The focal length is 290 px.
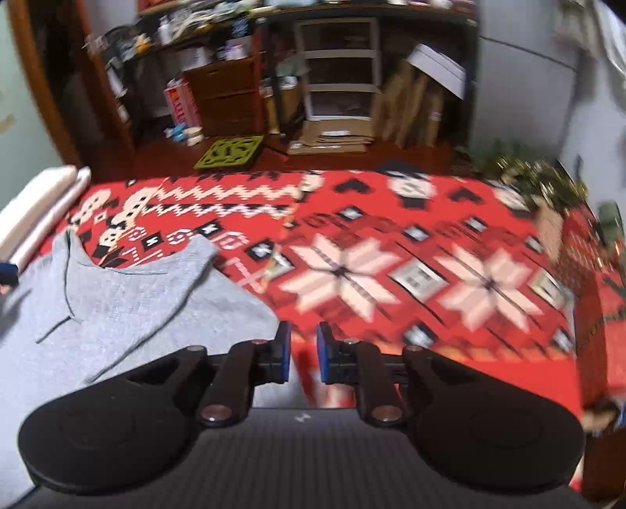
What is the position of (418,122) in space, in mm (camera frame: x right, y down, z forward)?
(575, -665, 1244)

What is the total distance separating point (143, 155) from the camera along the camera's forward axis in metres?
1.784

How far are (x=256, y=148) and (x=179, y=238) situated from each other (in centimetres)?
120.5

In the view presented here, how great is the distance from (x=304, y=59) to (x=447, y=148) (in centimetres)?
92.5

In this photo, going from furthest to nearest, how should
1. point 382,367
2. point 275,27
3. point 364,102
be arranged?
point 364,102, point 275,27, point 382,367

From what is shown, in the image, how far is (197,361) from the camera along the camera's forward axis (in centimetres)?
7.7

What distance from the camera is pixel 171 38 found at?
50.12 inches

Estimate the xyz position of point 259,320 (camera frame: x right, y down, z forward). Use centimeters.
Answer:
(-3.1, 4.7, 20.9)

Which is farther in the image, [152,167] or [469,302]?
[152,167]

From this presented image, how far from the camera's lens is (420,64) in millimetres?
997

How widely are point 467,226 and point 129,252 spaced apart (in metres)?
0.370

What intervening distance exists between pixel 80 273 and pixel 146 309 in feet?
0.459

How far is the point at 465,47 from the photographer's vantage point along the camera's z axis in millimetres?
896

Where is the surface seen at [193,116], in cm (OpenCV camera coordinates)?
(-74.8, -97.0, 173.6)

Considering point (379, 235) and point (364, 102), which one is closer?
point (379, 235)

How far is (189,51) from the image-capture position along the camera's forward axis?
52.73 inches

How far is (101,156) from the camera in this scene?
2.016m

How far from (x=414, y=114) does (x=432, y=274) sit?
4.157 ft

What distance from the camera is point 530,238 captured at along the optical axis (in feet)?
0.744

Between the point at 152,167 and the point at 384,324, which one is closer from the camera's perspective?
the point at 384,324

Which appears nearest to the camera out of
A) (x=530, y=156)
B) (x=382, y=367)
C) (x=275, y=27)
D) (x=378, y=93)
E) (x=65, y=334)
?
(x=382, y=367)

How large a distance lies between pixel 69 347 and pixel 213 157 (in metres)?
1.355

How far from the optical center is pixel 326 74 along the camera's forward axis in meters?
1.441
